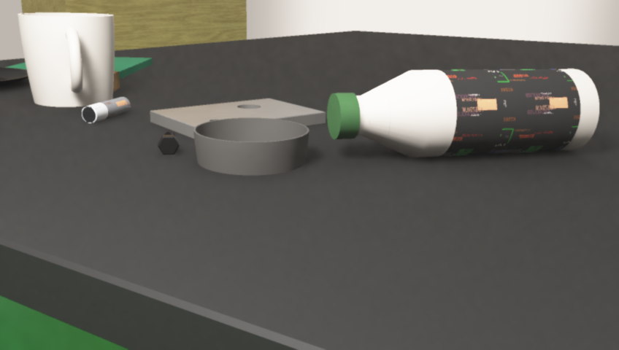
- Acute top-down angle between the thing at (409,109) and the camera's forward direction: 74°
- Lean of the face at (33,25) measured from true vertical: 1°
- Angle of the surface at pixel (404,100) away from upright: 31°
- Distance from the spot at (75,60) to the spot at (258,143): 242 millimetres
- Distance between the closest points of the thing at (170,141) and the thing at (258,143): 14 millimetres
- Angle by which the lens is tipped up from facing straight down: 73°
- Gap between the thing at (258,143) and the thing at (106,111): 130 millimetres
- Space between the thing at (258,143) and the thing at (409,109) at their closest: 16 millimetres
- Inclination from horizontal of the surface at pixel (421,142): 63°
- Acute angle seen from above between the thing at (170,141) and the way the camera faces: 11°
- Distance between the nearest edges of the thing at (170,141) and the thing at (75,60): 144 millimetres
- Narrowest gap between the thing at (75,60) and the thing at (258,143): 174 millimetres
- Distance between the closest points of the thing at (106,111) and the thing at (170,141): 95 millimetres
